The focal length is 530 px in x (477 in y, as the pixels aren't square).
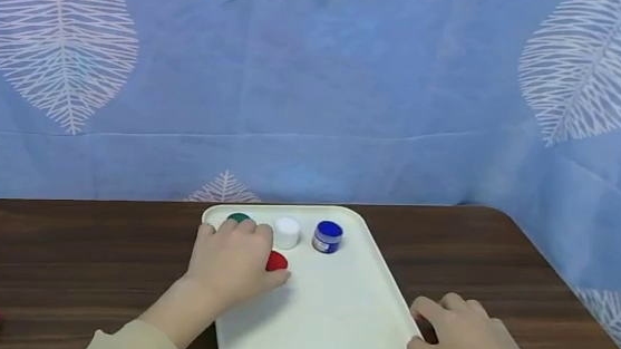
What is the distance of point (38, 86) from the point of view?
54.9 cm

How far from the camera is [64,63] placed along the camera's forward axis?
0.539 metres

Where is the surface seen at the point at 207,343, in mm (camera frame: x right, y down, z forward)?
(-107, 196, 563)

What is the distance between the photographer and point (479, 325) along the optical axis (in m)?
0.584

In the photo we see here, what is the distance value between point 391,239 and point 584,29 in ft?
1.138

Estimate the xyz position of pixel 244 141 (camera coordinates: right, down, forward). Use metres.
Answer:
(-0.085, -0.047, 0.689)

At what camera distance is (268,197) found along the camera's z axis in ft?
2.514

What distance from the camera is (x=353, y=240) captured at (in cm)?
73.7

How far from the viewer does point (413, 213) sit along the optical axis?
0.815m

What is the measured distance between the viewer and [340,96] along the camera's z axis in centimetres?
65.7

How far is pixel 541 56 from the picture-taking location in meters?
0.717

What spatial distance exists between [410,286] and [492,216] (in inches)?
8.93

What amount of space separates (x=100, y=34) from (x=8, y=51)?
104 mm

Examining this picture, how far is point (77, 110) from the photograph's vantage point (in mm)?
588

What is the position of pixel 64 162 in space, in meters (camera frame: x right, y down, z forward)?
(-0.319, -0.016, 0.651)
